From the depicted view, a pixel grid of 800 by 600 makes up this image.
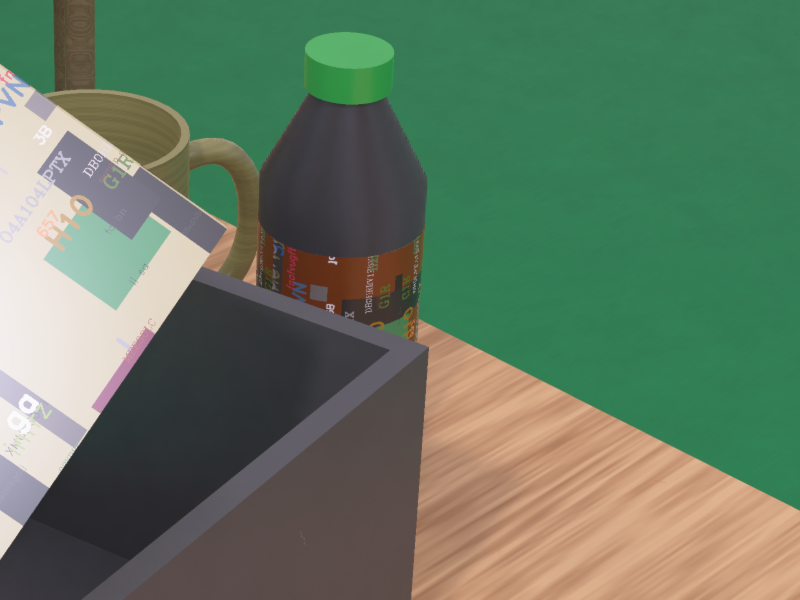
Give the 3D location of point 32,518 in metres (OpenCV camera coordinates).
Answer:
(-0.126, 0.075, 0.836)

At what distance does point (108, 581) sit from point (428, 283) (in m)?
1.953

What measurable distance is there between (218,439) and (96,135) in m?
0.172

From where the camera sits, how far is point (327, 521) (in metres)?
0.698

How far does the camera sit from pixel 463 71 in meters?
3.036

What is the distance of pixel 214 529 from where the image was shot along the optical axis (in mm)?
640

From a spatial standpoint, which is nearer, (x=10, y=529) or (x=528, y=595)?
(x=10, y=529)

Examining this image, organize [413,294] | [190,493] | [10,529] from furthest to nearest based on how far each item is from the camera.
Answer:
[413,294] > [190,493] > [10,529]

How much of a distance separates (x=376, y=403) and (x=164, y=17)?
2.476 m

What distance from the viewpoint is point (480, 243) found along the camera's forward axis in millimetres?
2646

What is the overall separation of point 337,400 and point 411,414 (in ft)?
0.128

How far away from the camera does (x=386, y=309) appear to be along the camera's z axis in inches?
33.01

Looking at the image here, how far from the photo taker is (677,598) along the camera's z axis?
822 millimetres

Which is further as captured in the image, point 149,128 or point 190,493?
point 149,128

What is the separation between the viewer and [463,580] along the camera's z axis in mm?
825

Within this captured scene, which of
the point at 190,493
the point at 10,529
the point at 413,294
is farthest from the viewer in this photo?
the point at 413,294

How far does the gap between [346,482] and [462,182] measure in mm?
2079

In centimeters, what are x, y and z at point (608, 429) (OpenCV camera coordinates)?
(7.8, 4.9, 91.2)

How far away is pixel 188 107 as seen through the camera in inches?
114.26

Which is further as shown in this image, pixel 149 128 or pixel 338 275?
pixel 149 128

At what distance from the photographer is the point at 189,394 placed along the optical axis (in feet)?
2.533

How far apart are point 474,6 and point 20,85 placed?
2.624m

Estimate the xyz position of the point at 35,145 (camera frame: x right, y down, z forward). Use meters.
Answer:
(-0.093, -0.039, 0.621)
